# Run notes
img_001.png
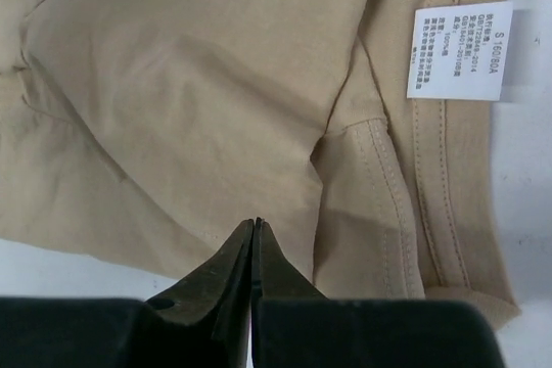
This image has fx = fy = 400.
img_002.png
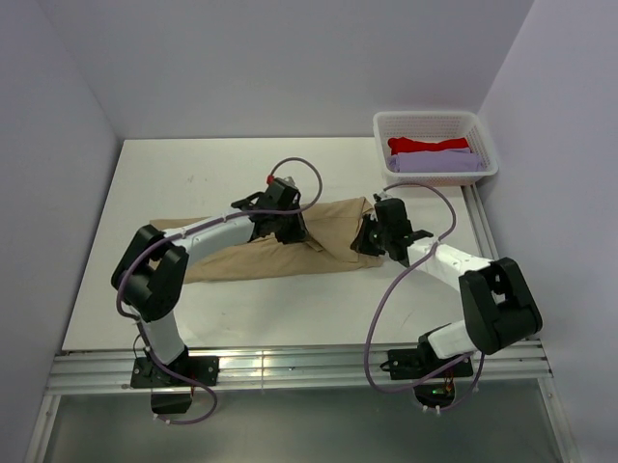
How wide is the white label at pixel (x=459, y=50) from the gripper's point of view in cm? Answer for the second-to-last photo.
roughly 3.0 cm
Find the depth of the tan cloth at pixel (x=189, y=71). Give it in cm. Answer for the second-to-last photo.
roughly 18.4 cm
